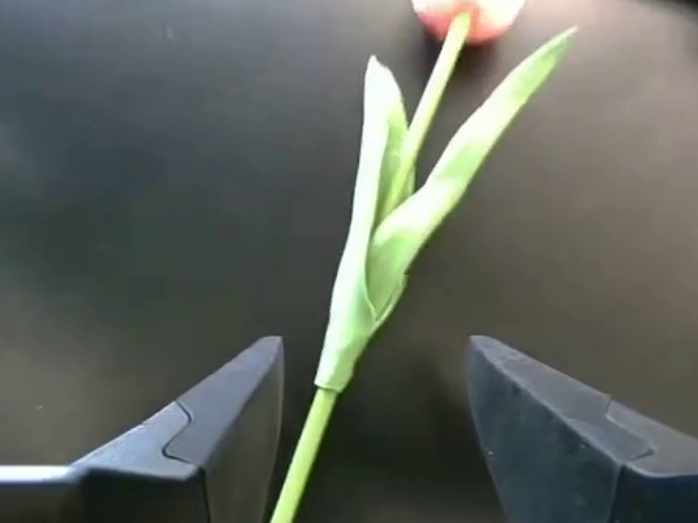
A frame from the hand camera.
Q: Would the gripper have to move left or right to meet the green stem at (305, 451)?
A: left
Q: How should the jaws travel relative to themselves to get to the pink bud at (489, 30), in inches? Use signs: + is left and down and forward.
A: [-1.3, -2.8, 2.6]
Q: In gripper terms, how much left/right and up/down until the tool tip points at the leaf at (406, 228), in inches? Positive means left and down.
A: [-0.3, -0.9]
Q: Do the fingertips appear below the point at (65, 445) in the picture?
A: no
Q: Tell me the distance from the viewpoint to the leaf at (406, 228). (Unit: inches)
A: 5.1
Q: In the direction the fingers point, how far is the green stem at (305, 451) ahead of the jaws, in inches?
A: 0.3
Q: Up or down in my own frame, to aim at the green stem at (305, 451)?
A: down
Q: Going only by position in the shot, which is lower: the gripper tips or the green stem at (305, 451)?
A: the green stem at (305, 451)
